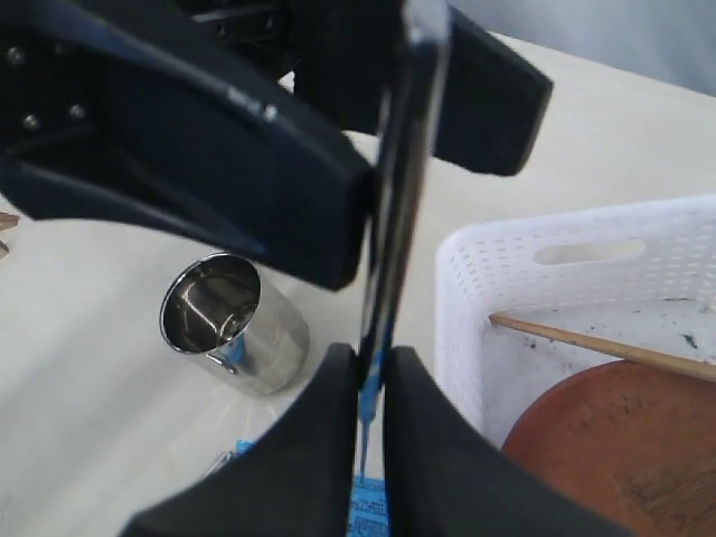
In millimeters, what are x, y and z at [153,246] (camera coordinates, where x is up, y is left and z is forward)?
(0, 174, 474)

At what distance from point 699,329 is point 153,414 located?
34.5cm

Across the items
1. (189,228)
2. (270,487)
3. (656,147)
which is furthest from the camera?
(656,147)

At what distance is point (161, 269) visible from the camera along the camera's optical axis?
1.502ft

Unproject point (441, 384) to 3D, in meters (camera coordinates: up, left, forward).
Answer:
(-0.060, -0.037, 0.242)

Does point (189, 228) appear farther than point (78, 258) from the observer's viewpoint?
No

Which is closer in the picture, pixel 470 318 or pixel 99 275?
pixel 470 318

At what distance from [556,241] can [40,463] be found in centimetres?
37.7

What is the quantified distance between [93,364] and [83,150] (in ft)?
1.222

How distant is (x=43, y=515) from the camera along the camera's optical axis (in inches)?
14.59

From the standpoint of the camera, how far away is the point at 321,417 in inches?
3.32

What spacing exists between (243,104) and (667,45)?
761 millimetres

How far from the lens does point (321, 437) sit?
7.8cm

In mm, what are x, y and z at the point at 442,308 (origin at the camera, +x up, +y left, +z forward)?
(-29, -41, 264)

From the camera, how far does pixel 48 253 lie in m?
0.514

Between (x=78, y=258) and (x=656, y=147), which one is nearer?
(x=656, y=147)

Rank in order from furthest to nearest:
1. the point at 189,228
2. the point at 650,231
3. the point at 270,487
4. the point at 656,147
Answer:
the point at 656,147
the point at 650,231
the point at 189,228
the point at 270,487

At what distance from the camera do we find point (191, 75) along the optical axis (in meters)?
0.079

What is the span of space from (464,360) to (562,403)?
0.168ft

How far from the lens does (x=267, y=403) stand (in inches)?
14.28

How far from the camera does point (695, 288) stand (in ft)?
0.987

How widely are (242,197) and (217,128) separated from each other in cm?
1.3

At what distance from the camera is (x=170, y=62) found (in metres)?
0.079
